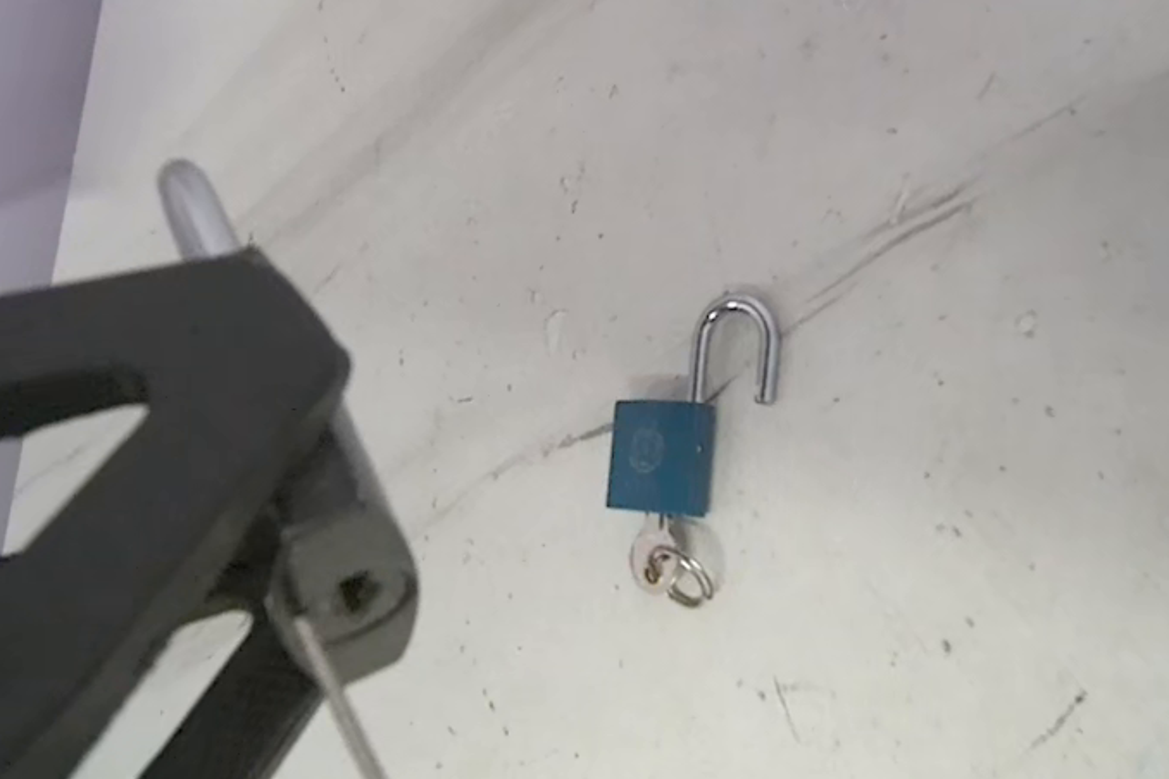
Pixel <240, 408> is 171 millimeters above the table.
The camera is 219 millimeters above the table.
